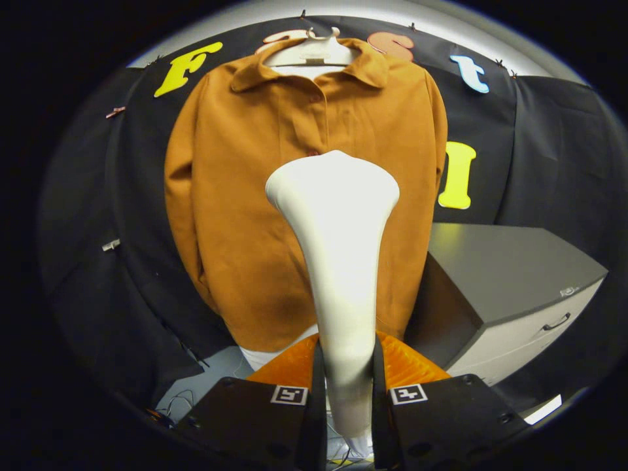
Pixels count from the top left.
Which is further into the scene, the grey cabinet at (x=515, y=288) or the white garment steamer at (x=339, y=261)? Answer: The grey cabinet
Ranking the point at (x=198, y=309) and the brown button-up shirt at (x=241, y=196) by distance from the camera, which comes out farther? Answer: The point at (x=198, y=309)
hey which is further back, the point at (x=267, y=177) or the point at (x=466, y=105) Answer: The point at (x=466, y=105)
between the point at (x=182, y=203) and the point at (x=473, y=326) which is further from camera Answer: The point at (x=182, y=203)
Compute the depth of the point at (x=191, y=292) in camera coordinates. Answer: 80.0 centimeters
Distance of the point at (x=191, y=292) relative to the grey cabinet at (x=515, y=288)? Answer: 103.6 centimeters
